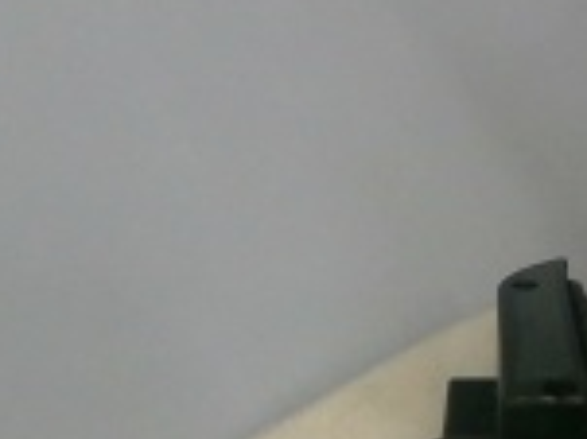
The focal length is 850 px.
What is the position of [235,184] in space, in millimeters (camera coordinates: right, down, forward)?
(-9, -6, 152)

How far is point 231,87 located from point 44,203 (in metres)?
0.037

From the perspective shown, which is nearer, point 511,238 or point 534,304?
point 534,304

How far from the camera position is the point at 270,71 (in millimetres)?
160

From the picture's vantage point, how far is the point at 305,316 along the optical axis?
0.139 meters

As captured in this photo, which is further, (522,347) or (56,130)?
(56,130)

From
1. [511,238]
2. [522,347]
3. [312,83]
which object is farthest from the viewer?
[312,83]

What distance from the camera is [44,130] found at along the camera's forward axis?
165mm

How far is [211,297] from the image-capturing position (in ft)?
0.473

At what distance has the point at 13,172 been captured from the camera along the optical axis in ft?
0.532

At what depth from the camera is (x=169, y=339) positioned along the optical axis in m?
0.143

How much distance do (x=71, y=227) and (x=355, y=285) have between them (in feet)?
0.163

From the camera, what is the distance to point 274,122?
15.6cm

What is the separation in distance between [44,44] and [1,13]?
0.038 ft

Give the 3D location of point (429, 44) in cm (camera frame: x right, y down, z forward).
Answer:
(2.5, -3.2, 15.6)

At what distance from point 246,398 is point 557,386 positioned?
67mm

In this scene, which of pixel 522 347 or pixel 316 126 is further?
pixel 316 126

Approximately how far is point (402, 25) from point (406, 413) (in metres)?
0.075

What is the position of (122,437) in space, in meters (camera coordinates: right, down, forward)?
(-0.026, 0.034, 0.138)

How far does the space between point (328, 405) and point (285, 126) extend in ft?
0.167

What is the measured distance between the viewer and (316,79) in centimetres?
15.8

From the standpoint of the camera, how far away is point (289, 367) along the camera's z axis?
0.136 metres

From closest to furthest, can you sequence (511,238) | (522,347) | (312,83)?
(522,347) → (511,238) → (312,83)
